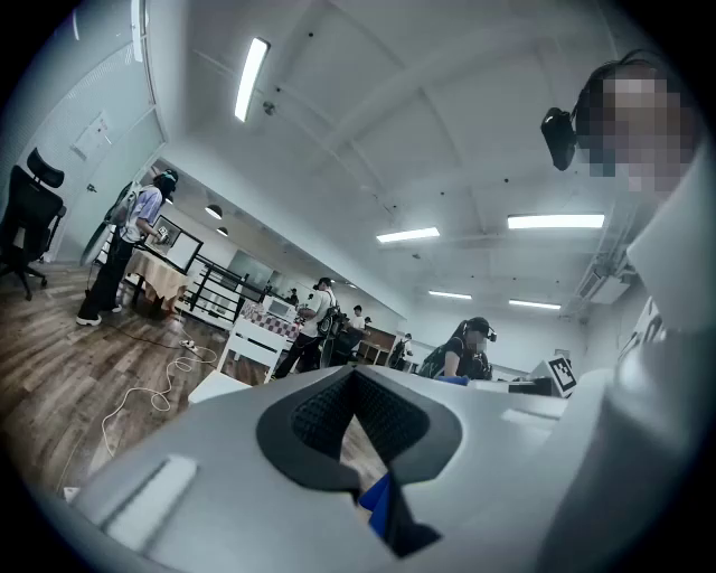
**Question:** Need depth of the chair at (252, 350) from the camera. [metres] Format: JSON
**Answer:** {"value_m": 1.0}

